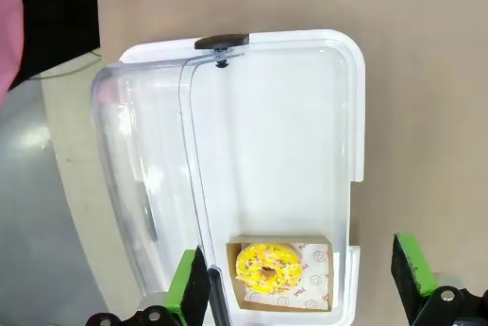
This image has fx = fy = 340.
<question>how wide the cardboard box is in mm? A rough figure will do. Reply in plain English.</question>
<answer>About 148 millimeters.</answer>
<question>Let me know the depth of the yellow donut. I need it in mm. A rough figure will do. Reply in plain English.</question>
<answer>Close to 455 millimeters.</answer>
